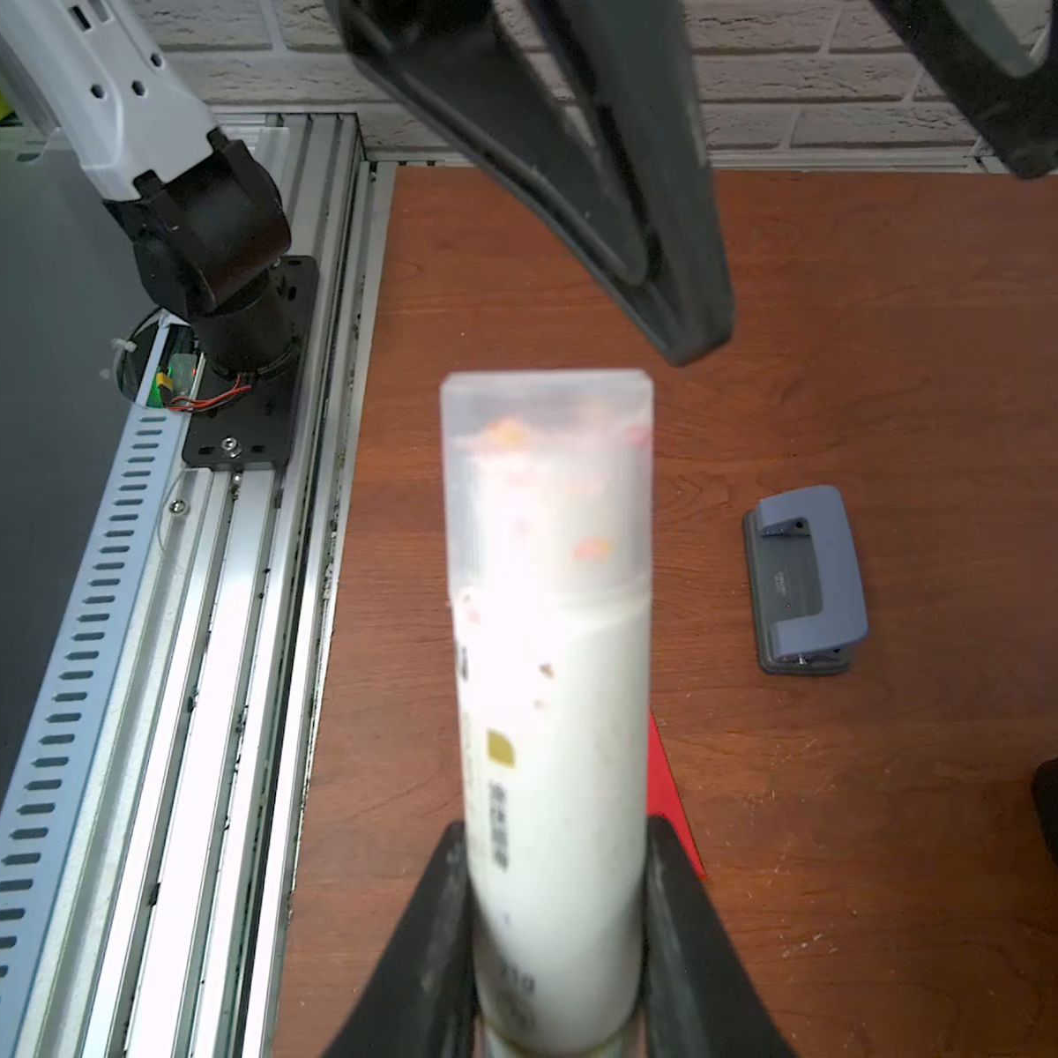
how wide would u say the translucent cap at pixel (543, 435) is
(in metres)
0.022 m
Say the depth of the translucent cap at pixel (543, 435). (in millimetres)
59 mm
